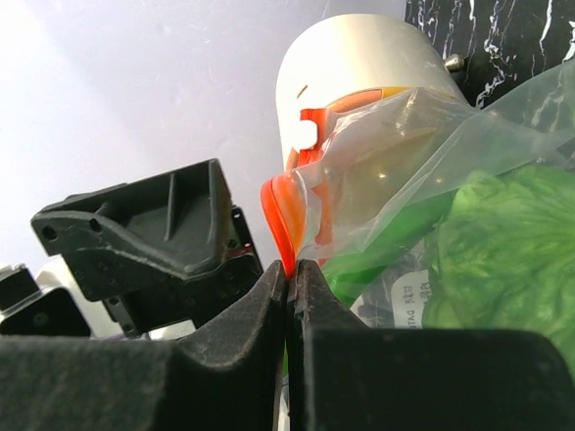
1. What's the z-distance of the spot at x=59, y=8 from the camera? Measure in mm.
Estimated at 684 mm.
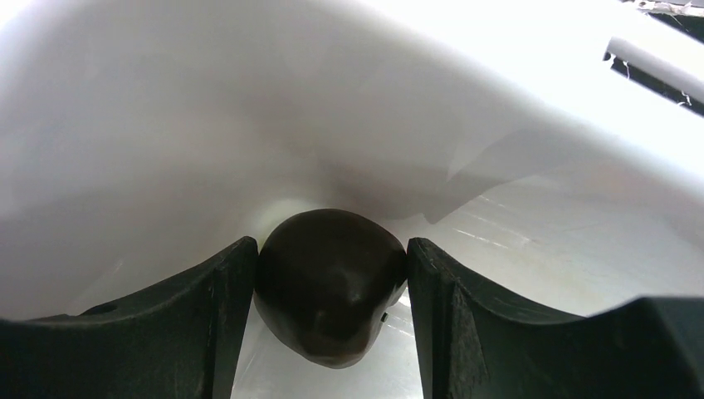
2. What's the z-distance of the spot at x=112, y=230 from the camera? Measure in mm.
Estimated at 176 mm.
